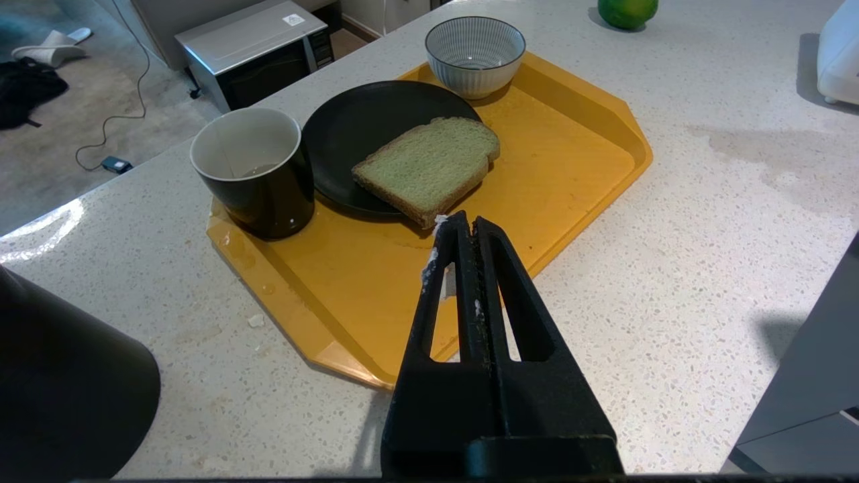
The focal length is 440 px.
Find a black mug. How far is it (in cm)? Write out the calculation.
Pixel: (249, 151)
Endpoints: (224, 114), (303, 226)
Span in the image = sqrt((303 - 224)**2 + (226 - 114)**2) = 137 px
Actual span ~ 12.1 cm
Depth = focal length * actual span / span in the image = 440 * 12.1 / 137 = 38.9 cm
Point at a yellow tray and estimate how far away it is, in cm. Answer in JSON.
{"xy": [332, 279], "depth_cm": 40.0}
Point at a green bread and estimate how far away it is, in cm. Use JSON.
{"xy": [425, 170], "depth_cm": 43.1}
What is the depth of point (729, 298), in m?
0.38
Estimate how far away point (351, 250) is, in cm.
41.7
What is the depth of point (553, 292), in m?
0.39
